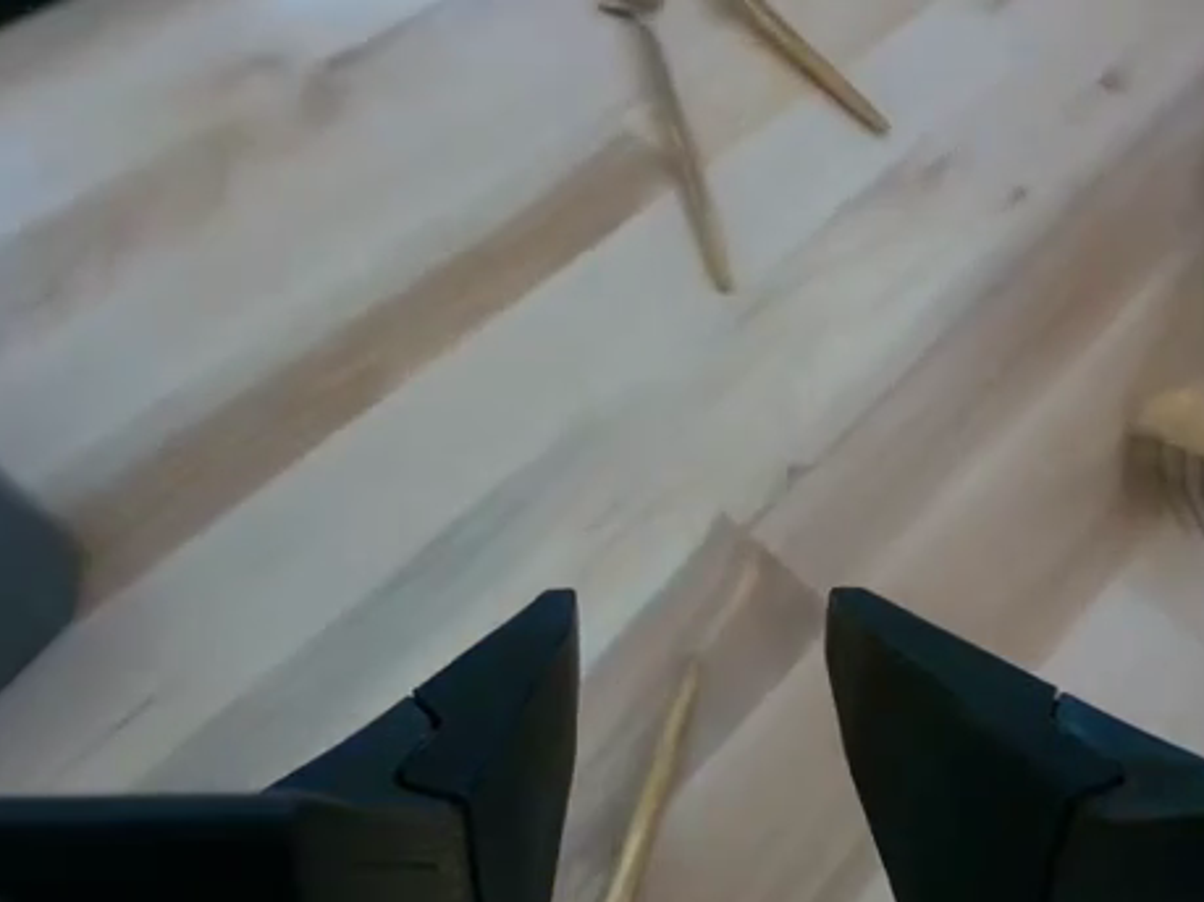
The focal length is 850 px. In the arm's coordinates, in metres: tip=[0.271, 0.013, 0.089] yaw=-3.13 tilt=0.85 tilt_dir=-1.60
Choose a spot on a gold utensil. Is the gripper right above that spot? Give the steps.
Gold utensil: pixel (646, 801)
Going straight down, the gripper lands at: (655, 767)
Error right in the picture ≈ -0.002 m
Error up in the picture ≈ -0.007 m
Picture right, in the arm's axes = (cos(yaw), sin(yaw)) = (cos(-3.13), sin(-3.13)) = (-1.000, -0.012)
Picture up, in the arm's axes = (-sin(yaw), cos(yaw)) = (0.012, -1.000)
Move = error right · picture right + error up · picture up = -0.002 · (-1.000, -0.012) + (-0.007) · (0.012, -1.000) = (0.002, 0.007) m
New position = tip + move = (0.271, 0.013) + (0.002, 0.007) = (0.273, 0.020) m
Length of the move = √(0.002² + 0.007²) = 0.007 m
Lined up (within 0.02 m)? 0.007 < 0.02, so yes
